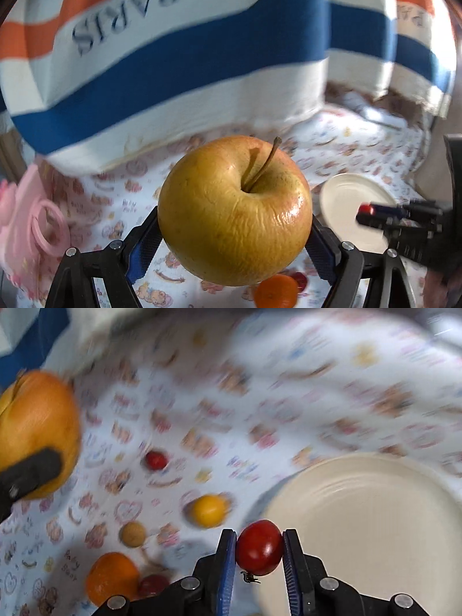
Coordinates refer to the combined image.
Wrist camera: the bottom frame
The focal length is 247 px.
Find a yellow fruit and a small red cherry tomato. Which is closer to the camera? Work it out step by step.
Yellow fruit: at (209, 510), depth ≈ 19.8 cm
Small red cherry tomato: at (259, 552), depth ≈ 10.7 cm
Comparison: 10.7 < 19.8
Closer: small red cherry tomato
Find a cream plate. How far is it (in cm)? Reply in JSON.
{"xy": [380, 535], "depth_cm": 18.3}
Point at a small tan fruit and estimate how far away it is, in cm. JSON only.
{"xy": [133, 533], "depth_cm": 19.1}
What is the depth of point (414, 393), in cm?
15.2
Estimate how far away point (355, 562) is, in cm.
17.3
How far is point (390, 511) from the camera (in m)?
0.20
